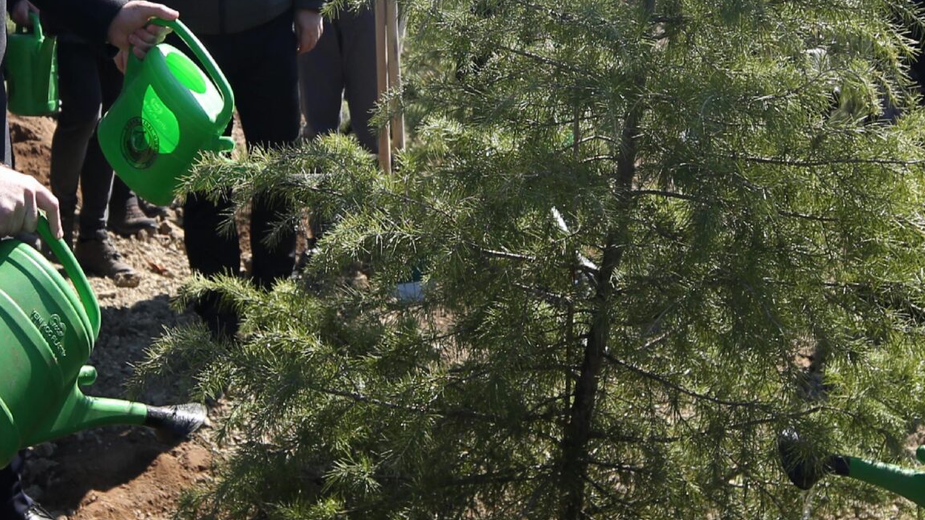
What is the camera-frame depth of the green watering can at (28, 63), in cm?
431.6
